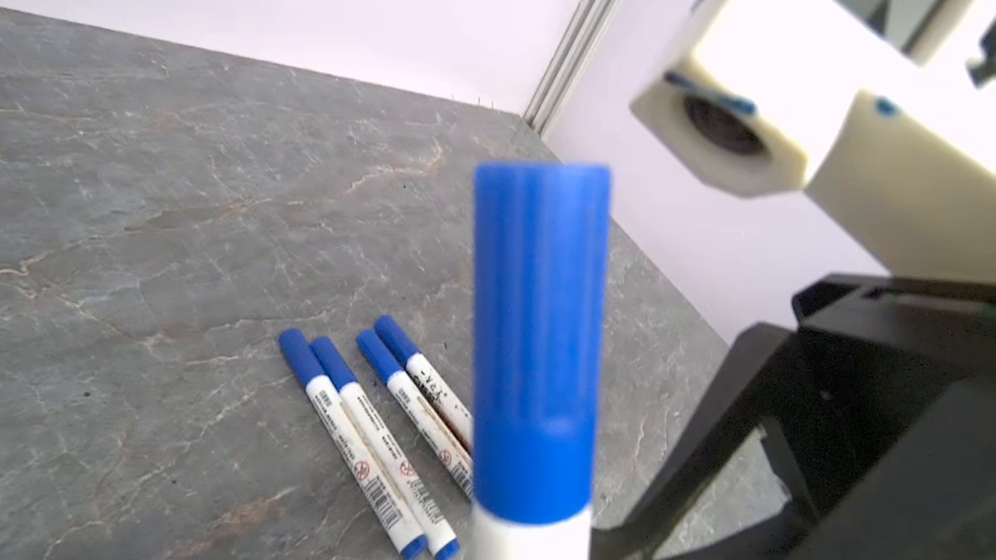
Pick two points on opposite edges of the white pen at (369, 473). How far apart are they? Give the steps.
Physical size ≈ 13.6 cm
Edges: (285, 332), (417, 554)
Size in the image = sqrt((417 - 285)^2 + (554 - 332)^2) = 258 px
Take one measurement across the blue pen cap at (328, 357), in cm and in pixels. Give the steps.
Physical size ≈ 3.2 cm
Edges: (316, 339), (347, 384)
Size in the image = sqrt((347 - 316)^2 + (384 - 339)^2) = 55 px
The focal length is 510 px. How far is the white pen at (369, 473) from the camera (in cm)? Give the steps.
Distance = focal length * physical size / size in the image = 510 * 13.6 / 258 = 26.9 cm
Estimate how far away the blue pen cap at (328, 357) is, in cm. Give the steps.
Distance = focal length * physical size / size in the image = 510 * 3.2 / 55 = 29.7 cm
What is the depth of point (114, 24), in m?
0.41
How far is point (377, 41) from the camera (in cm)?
56.9
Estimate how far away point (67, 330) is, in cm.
24.2
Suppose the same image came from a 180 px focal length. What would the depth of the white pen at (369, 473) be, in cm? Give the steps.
Distance = focal length * physical size / size in the image = 180 * 13.6 / 258 = 9.5 cm
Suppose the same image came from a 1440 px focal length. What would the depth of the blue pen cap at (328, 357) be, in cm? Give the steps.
Distance = focal length * physical size / size in the image = 1440 * 3.2 / 55 = 83.8 cm
